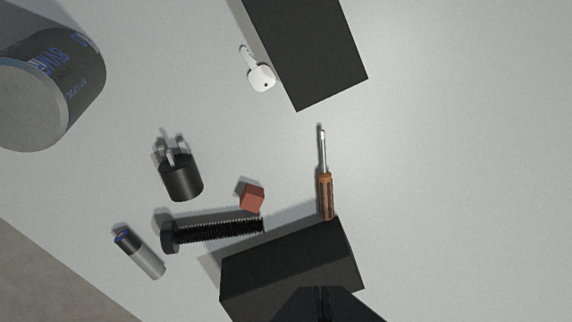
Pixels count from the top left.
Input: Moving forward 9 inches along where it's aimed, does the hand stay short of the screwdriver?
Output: yes
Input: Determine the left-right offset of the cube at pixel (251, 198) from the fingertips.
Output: 1.7 inches to the left
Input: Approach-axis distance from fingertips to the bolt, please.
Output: 11.8 inches
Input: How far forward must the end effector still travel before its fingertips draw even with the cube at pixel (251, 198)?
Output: 12.0 inches
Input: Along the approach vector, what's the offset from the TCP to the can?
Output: 7.6 inches
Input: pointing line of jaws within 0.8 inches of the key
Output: no
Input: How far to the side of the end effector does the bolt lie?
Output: 3.8 inches to the left
